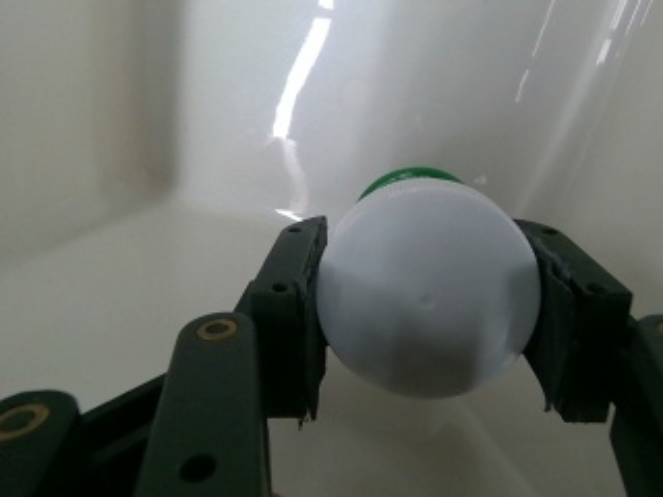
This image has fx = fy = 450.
Input: I'm about to grab the white bottle. How wide is it? Tell me briefly.
Output: I'd say 0.043m.
Input: What's the distance to the white bottle from the camera position? Tell me briefly.
Output: 0.085m from the camera.
